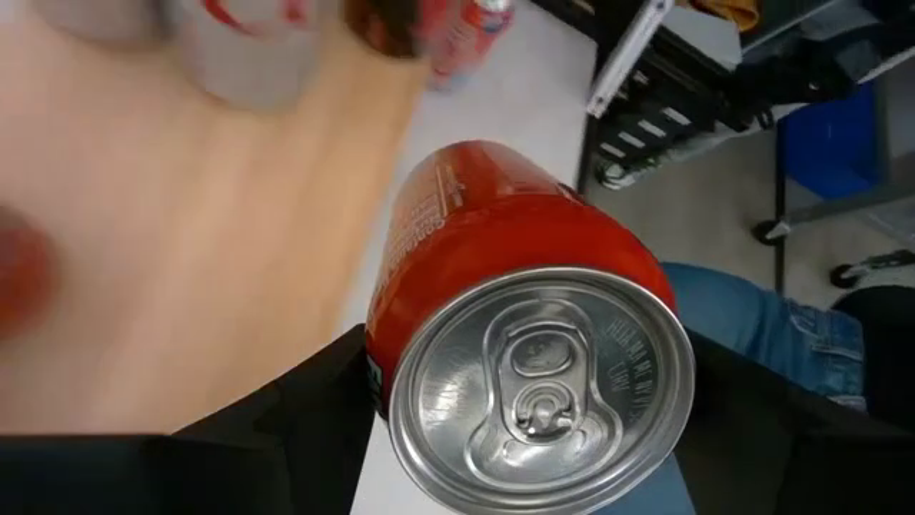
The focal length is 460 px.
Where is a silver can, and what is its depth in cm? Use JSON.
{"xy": [541, 394], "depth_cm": 8.1}
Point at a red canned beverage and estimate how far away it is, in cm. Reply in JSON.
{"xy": [532, 366], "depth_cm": 8.0}
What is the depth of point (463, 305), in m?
0.074
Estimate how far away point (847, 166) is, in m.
2.066
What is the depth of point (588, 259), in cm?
7.5
